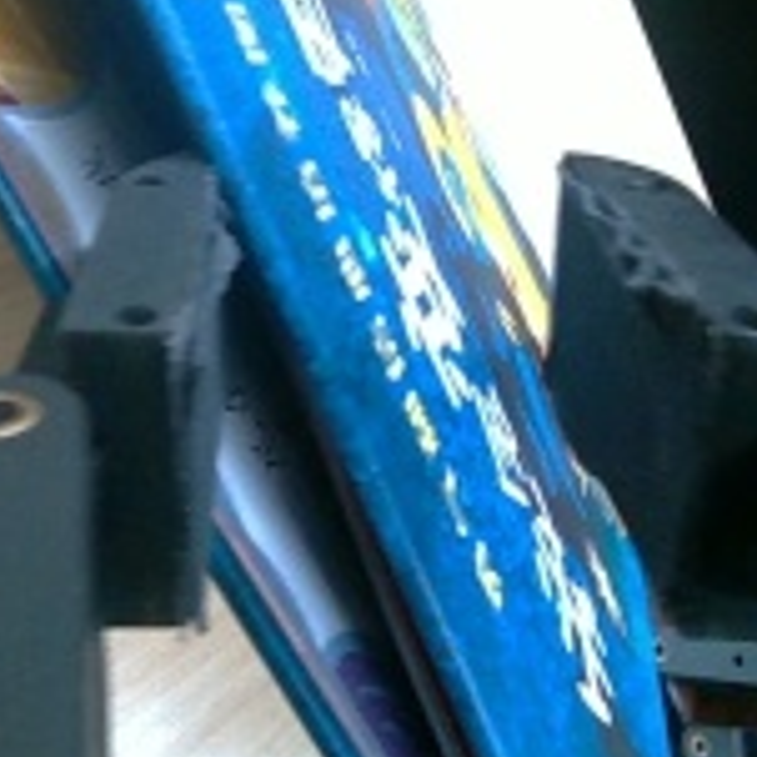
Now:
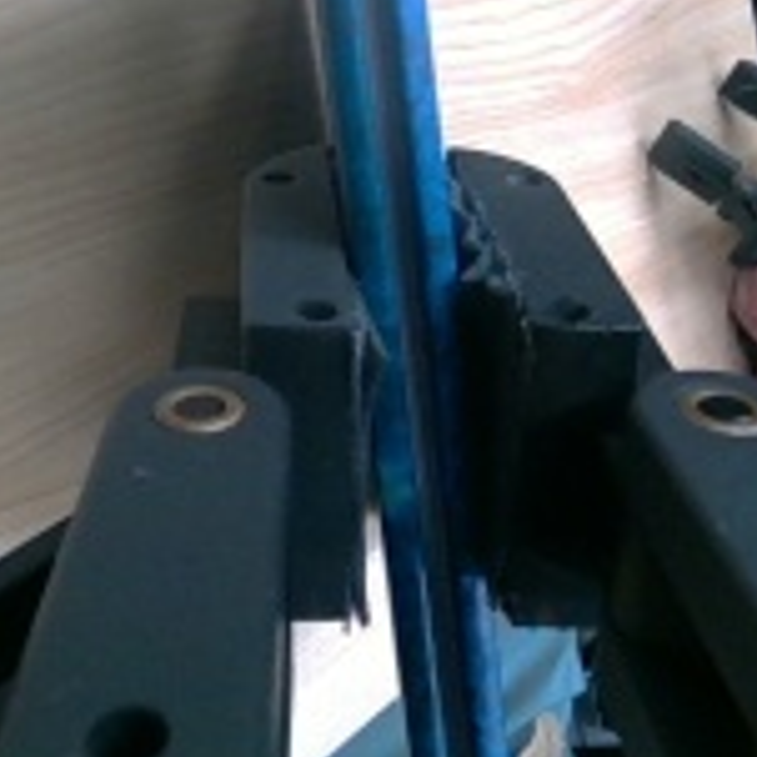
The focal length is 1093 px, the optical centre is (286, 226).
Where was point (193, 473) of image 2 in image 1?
on the gripper
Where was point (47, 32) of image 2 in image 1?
out of view
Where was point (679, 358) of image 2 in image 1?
hidden
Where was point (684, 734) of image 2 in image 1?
on the gripper
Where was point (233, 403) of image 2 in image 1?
on the gripper
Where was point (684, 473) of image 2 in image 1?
on the gripper
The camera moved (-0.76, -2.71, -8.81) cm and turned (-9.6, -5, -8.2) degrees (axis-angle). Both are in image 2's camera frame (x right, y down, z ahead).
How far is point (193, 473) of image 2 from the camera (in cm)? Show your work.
Match in image 1: it moves with the camera, so can't triangulate
Depth by eye ≈ 7.2 cm
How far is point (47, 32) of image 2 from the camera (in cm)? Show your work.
Match in image 1: out of view, so can't triangulate
Depth by eye ≈ 29.6 cm
